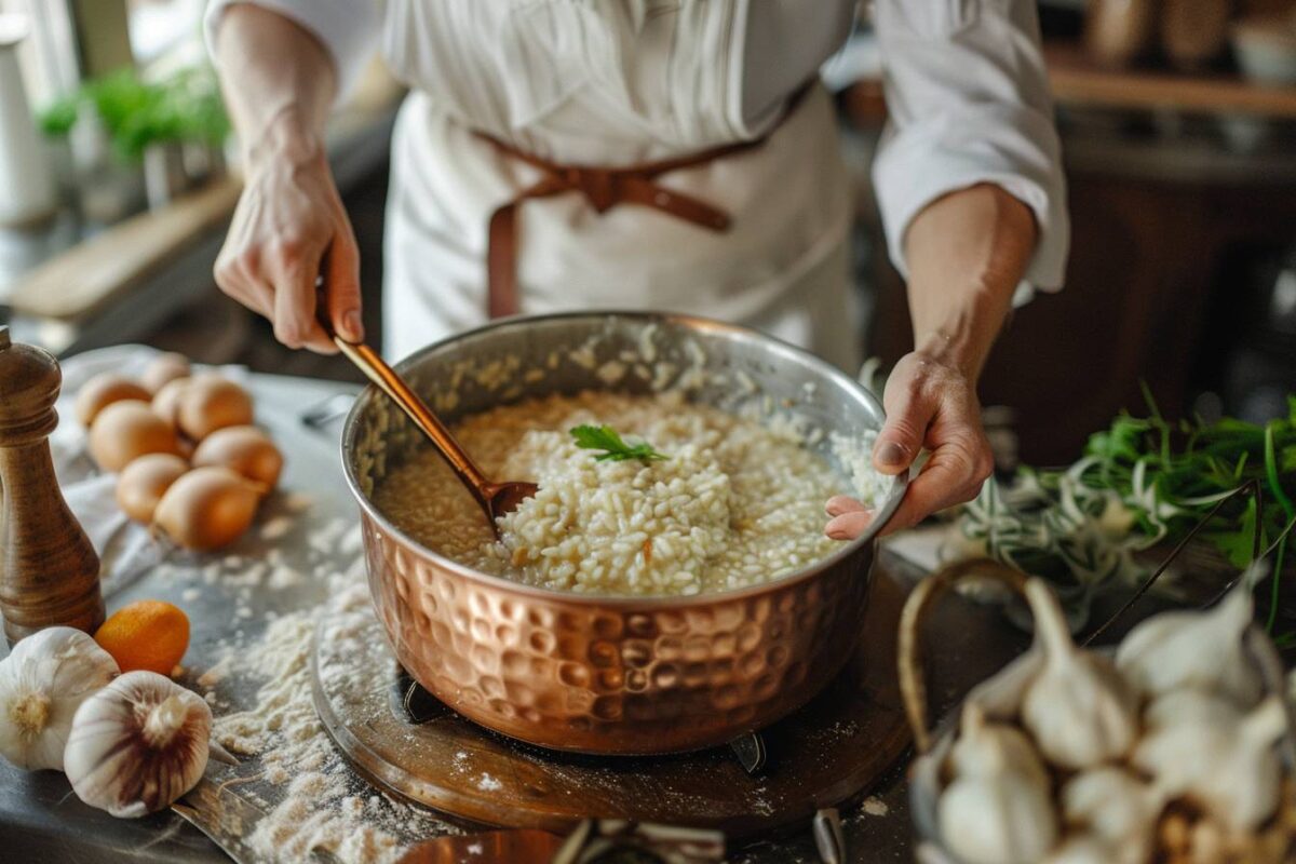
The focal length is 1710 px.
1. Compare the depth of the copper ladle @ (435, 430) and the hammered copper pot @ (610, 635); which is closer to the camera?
The hammered copper pot.
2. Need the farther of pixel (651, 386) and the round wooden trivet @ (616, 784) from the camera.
Pixel (651, 386).
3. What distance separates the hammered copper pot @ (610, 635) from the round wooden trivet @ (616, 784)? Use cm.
10.8 centimetres.
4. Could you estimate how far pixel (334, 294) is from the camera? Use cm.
98.1 centimetres.
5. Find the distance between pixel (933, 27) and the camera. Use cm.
103.6 centimetres.
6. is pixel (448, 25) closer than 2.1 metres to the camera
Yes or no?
Yes.
